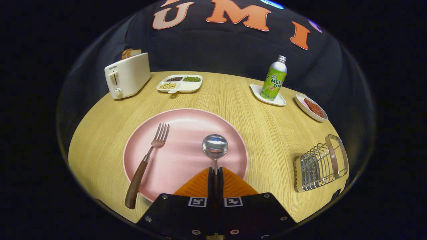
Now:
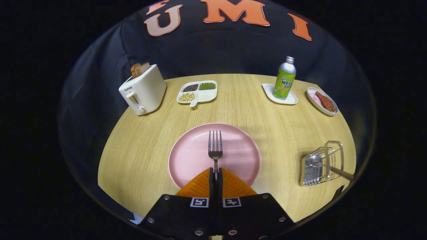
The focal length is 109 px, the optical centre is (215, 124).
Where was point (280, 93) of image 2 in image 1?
[268, 92]
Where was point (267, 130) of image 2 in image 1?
[254, 126]
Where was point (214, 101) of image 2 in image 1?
[196, 93]
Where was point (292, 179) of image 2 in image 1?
[285, 183]
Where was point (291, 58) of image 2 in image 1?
[283, 58]
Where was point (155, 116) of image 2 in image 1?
[130, 101]
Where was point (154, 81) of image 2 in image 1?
[139, 66]
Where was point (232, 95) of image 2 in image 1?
[216, 90]
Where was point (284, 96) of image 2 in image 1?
[272, 97]
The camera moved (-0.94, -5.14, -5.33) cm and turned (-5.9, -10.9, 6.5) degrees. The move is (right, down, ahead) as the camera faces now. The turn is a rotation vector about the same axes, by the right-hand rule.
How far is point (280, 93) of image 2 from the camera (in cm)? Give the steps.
Same point in image 1: (268, 92)
Lens distortion: too large to triangulate
Depth ~ 32.9 cm
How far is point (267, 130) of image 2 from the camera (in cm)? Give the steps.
Same point in image 1: (254, 126)
Lens distortion: too large to triangulate
Depth ~ 28.1 cm
